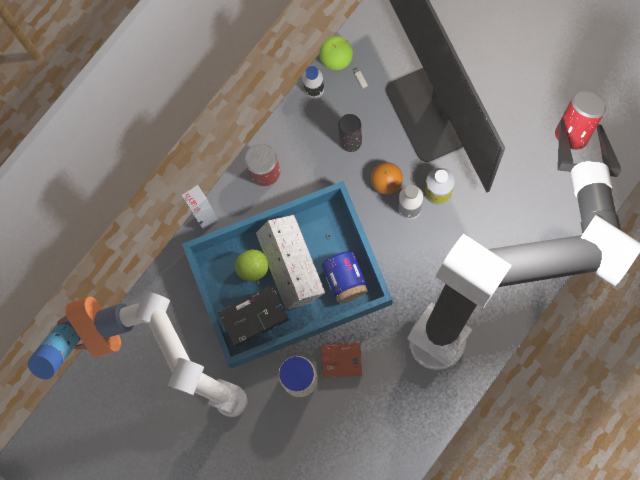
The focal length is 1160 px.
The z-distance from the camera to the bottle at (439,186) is 2.62 meters.
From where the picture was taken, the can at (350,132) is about 2.64 meters away.
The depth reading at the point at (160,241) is 3.38 meters.
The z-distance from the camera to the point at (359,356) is 2.63 meters.
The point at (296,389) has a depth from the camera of 2.52 meters.
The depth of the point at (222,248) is 2.73 meters.
